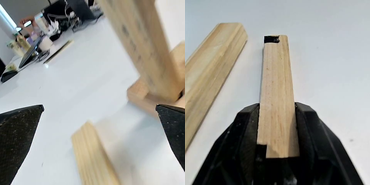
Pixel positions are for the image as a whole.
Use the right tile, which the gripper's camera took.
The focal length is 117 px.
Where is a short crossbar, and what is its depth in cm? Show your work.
Position in the image: (276, 90)
Edges: (260, 98), (293, 95)
Apparent size = √((293 − 260)² + (98 − 95)²) = 33 px
Actual size ≈ 2.7 cm
Depth = focal length × actual size ÷ apparent size = 117 × 2.7 ÷ 33 = 9.6 cm
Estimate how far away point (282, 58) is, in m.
0.116
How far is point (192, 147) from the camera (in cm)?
9.3
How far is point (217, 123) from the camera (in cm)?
10.3
